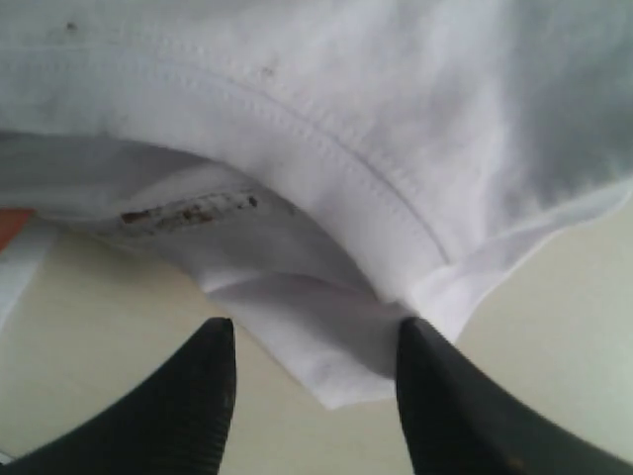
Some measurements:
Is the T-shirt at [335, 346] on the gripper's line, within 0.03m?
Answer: yes
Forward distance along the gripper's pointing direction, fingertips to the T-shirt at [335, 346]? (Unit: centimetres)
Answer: The T-shirt at [335, 346]: 2.0cm.
